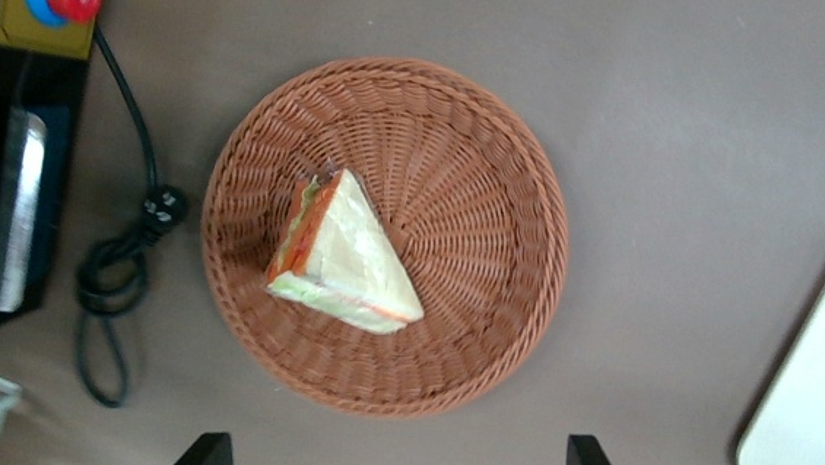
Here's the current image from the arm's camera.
hand-cam up/down offset from the gripper's centerline to the basket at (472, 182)	6 centimetres up
the sandwich relative to gripper	6 centimetres left, 1 centimetre up and 25 centimetres forward
left or right from the jaws to the basket	right
the basket distance along gripper axis	33 centimetres
